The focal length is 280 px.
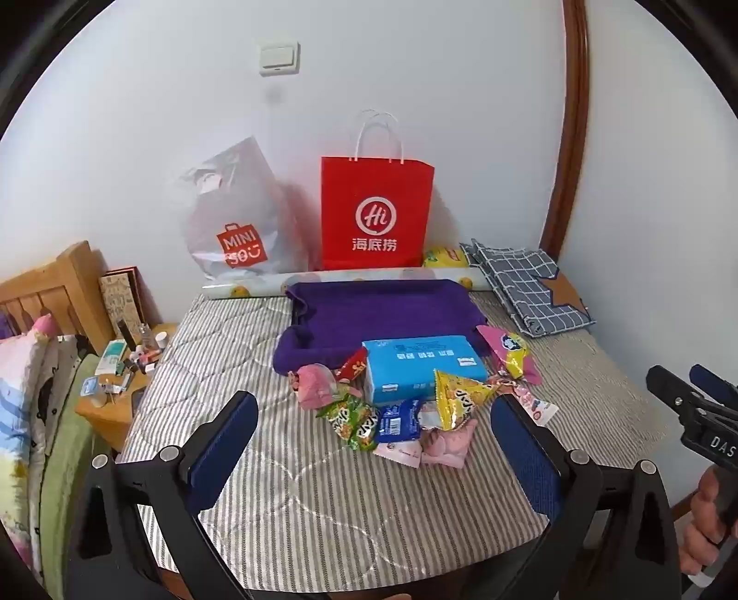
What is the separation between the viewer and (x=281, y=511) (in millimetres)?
232

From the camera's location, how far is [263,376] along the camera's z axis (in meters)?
0.39

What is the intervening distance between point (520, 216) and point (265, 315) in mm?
747

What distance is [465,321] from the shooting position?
1.682 ft

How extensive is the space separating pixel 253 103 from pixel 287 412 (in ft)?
2.09

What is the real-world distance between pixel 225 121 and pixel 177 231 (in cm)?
31.5

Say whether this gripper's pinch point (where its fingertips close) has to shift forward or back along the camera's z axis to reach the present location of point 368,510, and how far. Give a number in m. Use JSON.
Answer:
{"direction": "forward", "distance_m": 0.114}

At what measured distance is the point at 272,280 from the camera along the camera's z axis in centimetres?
55.1

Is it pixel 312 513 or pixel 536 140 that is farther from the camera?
pixel 536 140

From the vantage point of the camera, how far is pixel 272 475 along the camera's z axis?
0.875ft

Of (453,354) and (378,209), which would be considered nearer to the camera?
(453,354)

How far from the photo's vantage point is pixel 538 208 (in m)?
0.73

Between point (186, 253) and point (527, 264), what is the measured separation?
933mm

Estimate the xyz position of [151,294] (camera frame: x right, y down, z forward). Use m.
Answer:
(-0.693, -0.063, 0.679)

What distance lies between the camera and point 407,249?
24.63 inches

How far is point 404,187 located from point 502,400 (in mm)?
531

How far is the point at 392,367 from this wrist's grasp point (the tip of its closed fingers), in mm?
218

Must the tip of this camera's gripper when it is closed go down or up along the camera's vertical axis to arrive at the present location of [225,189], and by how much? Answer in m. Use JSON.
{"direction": "up", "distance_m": 0.257}

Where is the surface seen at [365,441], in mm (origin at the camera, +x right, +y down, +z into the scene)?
(-11, 144, 299)

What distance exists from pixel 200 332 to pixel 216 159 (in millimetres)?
312

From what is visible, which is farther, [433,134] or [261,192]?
[433,134]

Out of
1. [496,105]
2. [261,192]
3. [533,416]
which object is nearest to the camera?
[533,416]

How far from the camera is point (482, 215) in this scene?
2.391 feet

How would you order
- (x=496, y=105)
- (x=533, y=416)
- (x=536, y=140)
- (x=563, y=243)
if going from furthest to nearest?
(x=563, y=243), (x=536, y=140), (x=496, y=105), (x=533, y=416)

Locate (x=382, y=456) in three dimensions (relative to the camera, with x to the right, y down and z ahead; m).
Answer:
(0.009, 0.165, 0.302)

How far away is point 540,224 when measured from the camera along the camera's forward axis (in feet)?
2.51

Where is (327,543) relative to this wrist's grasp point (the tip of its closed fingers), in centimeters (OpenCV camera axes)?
(-4.7, 18.9, 7.8)
